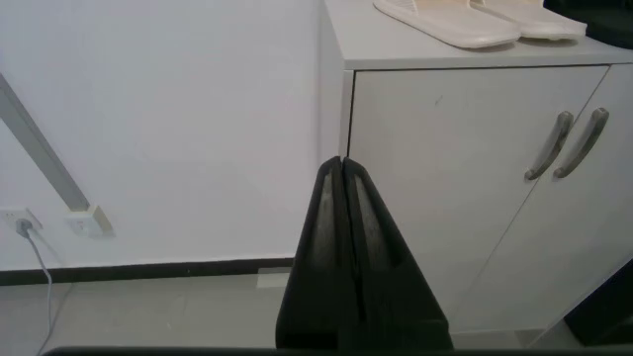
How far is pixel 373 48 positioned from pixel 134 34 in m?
0.366

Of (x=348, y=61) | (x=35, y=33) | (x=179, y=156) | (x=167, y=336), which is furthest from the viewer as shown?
(x=167, y=336)

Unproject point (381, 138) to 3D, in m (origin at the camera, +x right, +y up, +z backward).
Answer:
(0.061, 0.038, -0.287)

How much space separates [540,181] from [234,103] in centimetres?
42.8

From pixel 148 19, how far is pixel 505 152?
1.539ft

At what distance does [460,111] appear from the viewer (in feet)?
0.913

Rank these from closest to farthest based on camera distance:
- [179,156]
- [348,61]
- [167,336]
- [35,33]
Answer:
[348,61]
[35,33]
[179,156]
[167,336]

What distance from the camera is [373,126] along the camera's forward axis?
0.278 meters

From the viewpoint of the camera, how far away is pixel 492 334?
0.679 metres

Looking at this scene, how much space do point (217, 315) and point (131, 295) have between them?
216mm

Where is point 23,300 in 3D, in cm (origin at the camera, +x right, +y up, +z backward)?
(-67.3, -27.6, -75.0)

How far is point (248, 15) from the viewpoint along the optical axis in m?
0.442

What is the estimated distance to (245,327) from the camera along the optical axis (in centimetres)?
71.9

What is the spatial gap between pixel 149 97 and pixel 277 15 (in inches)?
9.22

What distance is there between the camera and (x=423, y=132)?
0.946 ft

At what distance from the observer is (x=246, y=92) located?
0.506m

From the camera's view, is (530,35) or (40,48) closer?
(530,35)

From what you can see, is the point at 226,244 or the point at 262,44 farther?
the point at 226,244

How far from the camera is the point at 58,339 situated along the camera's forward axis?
69.6 cm

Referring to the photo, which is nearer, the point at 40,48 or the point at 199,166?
the point at 40,48

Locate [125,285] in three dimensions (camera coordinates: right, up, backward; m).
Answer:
(-0.452, -0.250, -0.775)

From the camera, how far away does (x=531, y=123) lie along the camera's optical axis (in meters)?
0.294

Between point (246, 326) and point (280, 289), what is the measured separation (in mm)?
111
